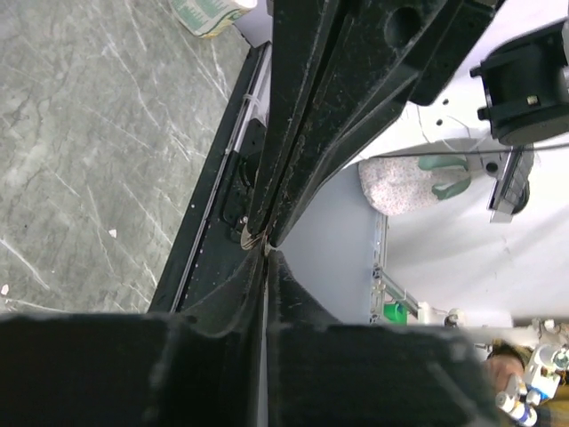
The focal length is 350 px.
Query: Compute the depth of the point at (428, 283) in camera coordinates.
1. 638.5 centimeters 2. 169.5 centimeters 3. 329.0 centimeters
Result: 2. 169.5 centimeters
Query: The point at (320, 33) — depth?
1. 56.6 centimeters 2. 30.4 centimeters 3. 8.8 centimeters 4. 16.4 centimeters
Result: 3. 8.8 centimeters
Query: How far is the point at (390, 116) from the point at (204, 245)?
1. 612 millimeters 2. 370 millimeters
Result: 2. 370 millimeters
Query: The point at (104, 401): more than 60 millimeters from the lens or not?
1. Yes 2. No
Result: 2. No
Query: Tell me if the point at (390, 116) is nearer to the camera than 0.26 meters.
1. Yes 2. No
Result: 1. Yes
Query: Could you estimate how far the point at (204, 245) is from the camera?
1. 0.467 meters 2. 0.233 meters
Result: 1. 0.467 meters
